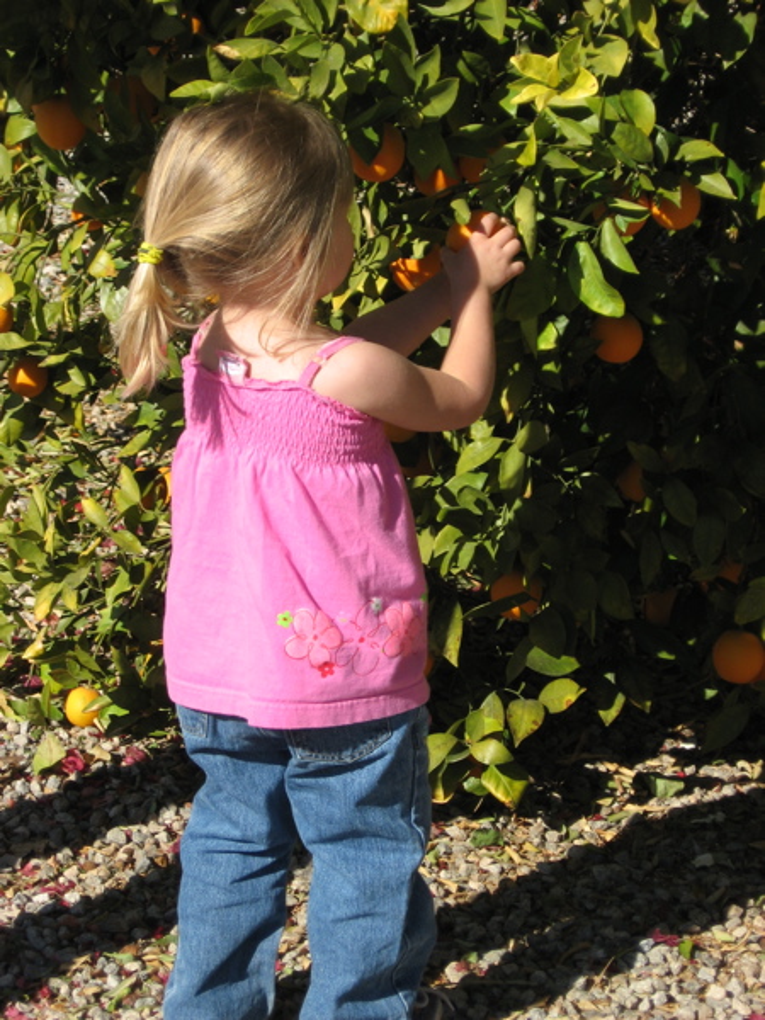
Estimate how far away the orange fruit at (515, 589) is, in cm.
230.5
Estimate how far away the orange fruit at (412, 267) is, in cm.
217.2
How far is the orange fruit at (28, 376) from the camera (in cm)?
266.8
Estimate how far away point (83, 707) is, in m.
2.703
